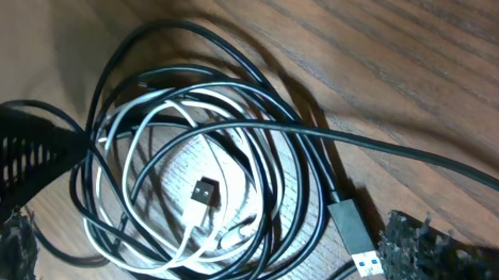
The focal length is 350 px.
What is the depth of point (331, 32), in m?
0.169
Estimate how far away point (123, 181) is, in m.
0.235
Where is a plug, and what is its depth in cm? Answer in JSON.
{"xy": [344, 210], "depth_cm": 16.9}
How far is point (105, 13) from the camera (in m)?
0.233
